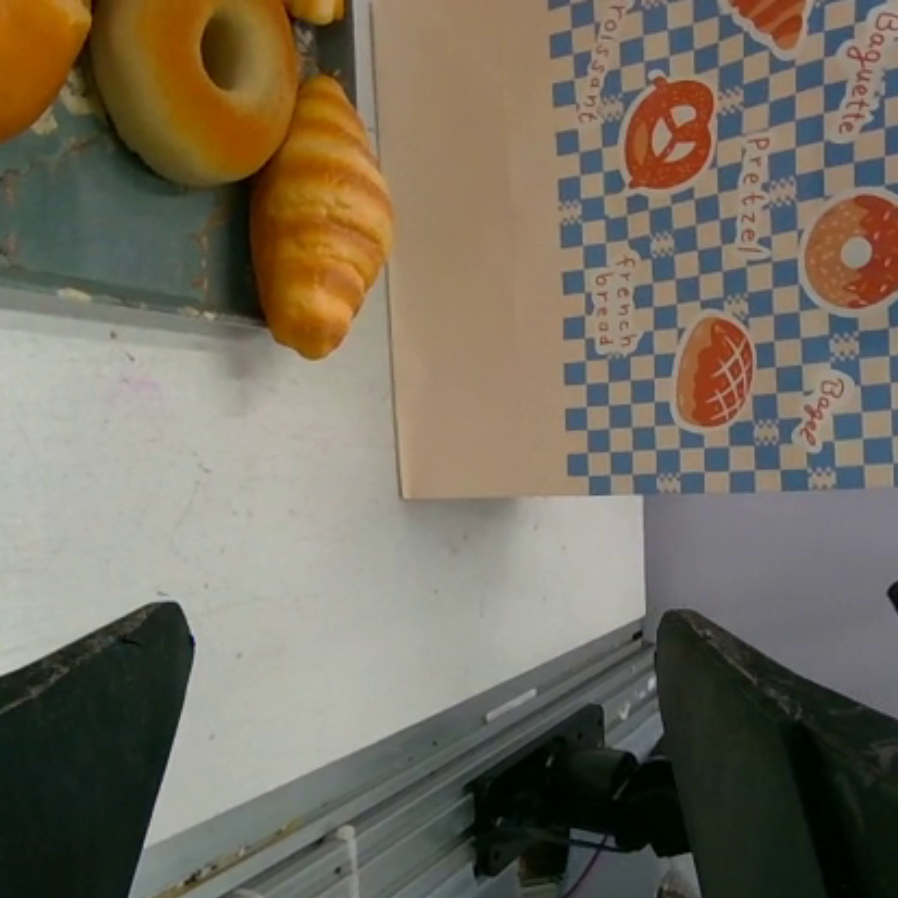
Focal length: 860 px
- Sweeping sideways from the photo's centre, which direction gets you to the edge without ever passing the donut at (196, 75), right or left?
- Right
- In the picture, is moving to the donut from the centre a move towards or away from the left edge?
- Towards
